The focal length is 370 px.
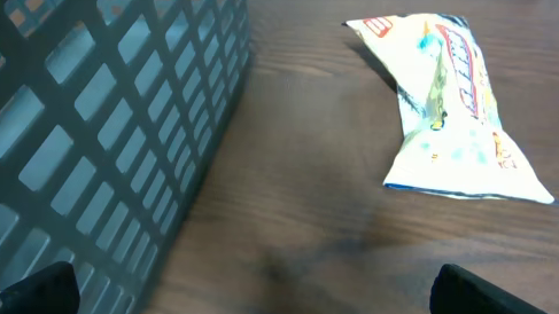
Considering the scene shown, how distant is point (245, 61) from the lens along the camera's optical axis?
369 mm

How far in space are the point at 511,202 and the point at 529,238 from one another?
3.1 centimetres

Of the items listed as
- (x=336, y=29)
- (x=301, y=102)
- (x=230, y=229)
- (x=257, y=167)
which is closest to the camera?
(x=230, y=229)

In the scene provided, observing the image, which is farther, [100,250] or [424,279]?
[424,279]

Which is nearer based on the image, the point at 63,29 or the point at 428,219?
the point at 63,29

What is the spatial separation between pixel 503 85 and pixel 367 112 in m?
0.137

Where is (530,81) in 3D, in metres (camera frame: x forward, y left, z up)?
(0.383, -0.247, 0.074)

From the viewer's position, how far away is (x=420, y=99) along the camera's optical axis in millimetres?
339

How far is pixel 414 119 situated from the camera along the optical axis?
1.170 feet

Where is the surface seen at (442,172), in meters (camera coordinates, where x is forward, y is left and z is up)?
(0.302, -0.127, -0.012)

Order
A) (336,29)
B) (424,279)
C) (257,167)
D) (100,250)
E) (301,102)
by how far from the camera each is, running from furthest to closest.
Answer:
(336,29) > (301,102) > (257,167) > (424,279) > (100,250)

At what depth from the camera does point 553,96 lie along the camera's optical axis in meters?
0.371

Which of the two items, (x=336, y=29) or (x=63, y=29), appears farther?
(x=336, y=29)

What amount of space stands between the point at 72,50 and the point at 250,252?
0.213 metres

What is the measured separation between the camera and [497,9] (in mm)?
448

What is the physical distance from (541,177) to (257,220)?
0.240 metres

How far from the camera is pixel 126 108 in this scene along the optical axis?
0.183 metres

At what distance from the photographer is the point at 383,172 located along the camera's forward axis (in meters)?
0.337

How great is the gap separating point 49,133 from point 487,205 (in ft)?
1.035

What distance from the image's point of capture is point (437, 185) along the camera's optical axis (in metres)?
0.303

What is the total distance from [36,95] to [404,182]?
10.43 inches

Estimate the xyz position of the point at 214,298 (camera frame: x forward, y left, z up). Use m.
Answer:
(0.287, 0.051, -0.110)

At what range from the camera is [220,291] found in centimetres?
29.0
